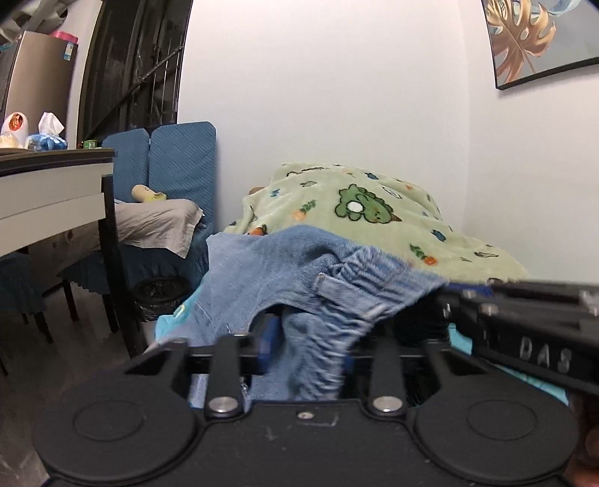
1. I'm checking: the green dinosaur blanket located at (374, 214) further than 97 centimetres from the camera? (Y/N)
N.
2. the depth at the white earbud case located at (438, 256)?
I can't tell, because I don't see any white earbud case.
3. distance from camera to the point at (327, 42)?
Around 101.7 centimetres.
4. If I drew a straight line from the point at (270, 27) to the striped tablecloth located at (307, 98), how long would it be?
I can't find the striped tablecloth in this picture.
